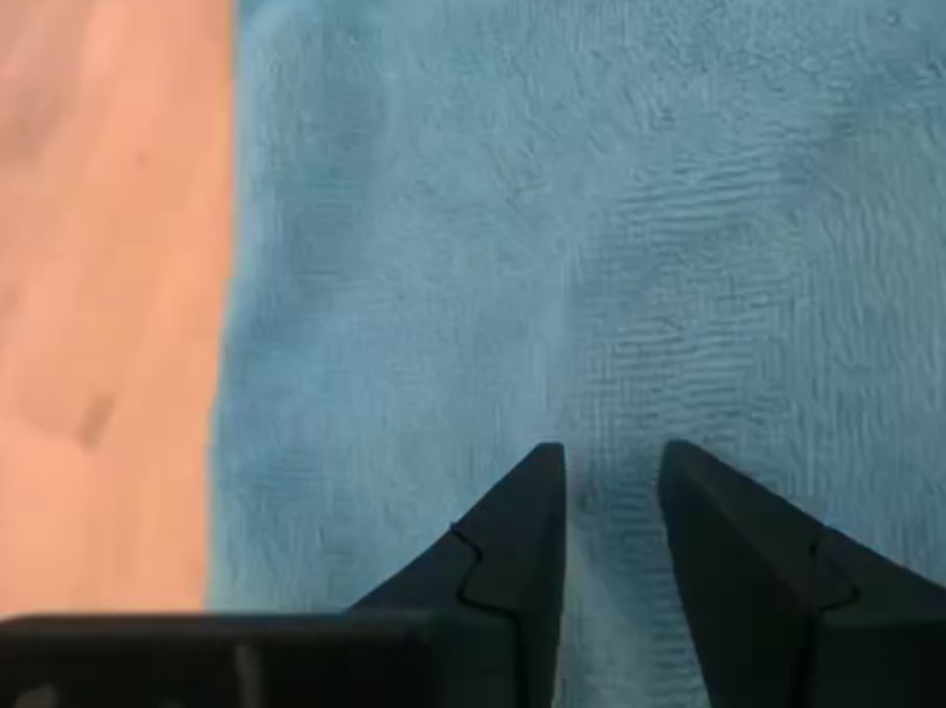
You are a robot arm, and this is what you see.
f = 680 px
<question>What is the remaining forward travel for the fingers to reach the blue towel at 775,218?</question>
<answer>The blue towel at 775,218: 2.1cm.</answer>
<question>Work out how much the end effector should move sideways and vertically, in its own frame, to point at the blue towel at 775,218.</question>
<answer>Move the gripper 2.7cm right and 3.9cm up.</answer>
